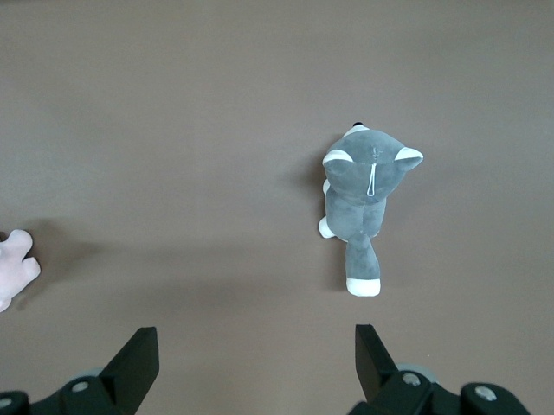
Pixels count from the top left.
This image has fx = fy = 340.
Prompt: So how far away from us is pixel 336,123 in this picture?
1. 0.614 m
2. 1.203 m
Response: 1

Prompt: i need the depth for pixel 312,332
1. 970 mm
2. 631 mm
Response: 2

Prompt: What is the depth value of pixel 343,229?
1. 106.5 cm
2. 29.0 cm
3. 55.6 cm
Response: 3

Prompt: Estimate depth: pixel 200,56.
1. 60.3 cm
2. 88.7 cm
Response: 1

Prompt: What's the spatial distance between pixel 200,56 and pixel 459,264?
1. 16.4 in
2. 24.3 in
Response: 2

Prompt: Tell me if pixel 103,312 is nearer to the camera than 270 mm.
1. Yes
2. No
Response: 2

